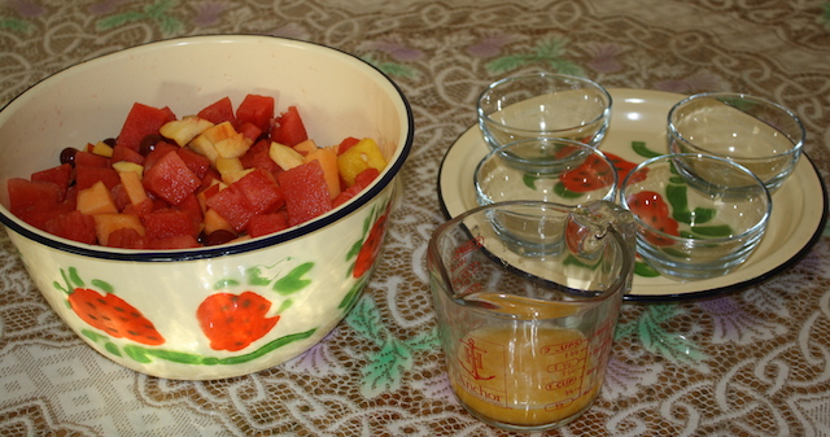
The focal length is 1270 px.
Operator: I'm about to grab the watermelon chunk at [305, 192]. How wide is it? Spell it out.
Robot: Four centimetres
Operator: I'm about to grab the orange juice in measuring cup at [531, 307]. How wide is it? Spell it out.
Robot: Thirteen centimetres
Operator: Estimate depth: the watermelon chunk at [305, 192]. Spell it out.
Robot: Eighty centimetres
Operator: Okay, and how long is the fruit salad at [195, 178]? Spell it out.
Robot: Twenty-four centimetres
